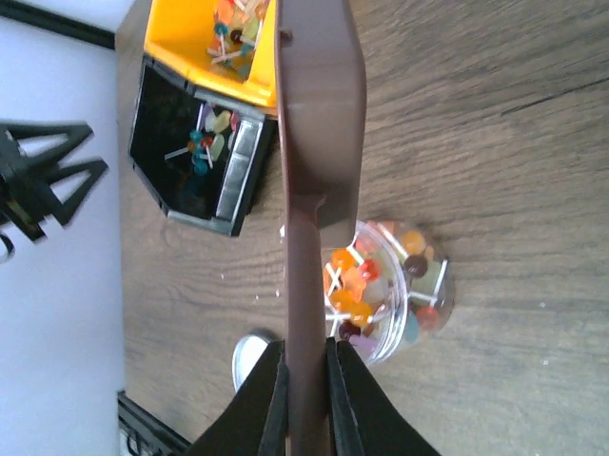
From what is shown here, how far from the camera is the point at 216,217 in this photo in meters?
0.34

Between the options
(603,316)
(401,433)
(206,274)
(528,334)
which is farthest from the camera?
(206,274)

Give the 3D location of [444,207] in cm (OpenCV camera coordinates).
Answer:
(8.5, -1.2, 22.1)

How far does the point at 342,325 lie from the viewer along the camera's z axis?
233 mm

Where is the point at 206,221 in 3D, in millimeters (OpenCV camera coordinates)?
(-87, -6, 338)

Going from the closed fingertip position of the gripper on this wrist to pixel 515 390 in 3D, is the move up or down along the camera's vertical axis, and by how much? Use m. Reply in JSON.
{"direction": "down", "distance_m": 0.051}

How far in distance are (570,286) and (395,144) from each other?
0.422ft

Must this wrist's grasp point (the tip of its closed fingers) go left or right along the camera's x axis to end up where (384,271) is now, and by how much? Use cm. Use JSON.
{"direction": "right", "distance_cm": 4.7}

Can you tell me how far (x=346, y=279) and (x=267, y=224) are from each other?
0.14 metres

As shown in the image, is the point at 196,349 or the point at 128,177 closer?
the point at 196,349

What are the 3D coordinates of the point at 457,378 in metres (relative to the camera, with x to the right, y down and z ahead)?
(0.090, 0.088, 0.215)

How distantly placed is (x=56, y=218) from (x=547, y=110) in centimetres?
41.0

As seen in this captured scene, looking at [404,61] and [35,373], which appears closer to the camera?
[404,61]

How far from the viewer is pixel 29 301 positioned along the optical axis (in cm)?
64.5

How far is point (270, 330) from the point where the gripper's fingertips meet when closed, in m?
0.26

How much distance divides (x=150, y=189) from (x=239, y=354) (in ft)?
0.62

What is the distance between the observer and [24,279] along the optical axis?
2.115ft

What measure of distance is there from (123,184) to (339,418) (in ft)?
2.40

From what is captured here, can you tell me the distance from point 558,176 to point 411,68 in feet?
0.37

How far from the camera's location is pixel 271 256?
1.143 feet

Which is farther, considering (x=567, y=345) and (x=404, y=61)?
(x=404, y=61)

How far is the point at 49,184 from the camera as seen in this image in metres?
0.38

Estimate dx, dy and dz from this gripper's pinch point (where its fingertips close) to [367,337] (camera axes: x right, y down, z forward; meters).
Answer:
(0.036, 0.029, 0.119)

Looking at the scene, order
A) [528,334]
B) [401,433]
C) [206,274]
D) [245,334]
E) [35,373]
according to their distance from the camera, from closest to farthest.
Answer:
[401,433], [528,334], [245,334], [206,274], [35,373]

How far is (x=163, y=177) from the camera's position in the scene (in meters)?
0.40

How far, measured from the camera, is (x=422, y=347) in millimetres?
232

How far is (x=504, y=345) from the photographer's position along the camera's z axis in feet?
0.64
